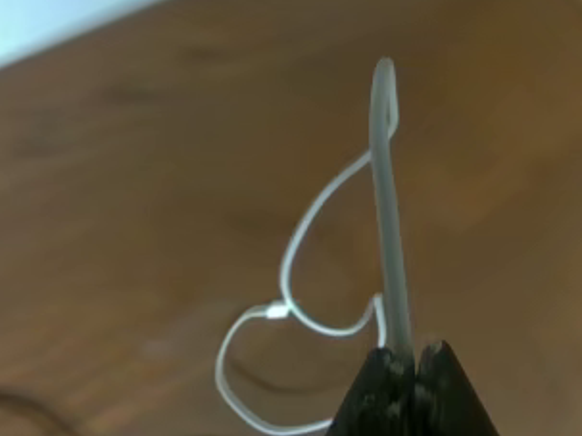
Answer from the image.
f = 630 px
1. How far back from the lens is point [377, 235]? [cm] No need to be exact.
55 cm.
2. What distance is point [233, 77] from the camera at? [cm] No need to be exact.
61 cm.
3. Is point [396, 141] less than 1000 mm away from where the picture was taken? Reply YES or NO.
YES.
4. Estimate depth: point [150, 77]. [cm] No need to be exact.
62 cm.
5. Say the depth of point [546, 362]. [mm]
508 mm.
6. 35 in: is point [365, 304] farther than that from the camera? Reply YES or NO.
NO.
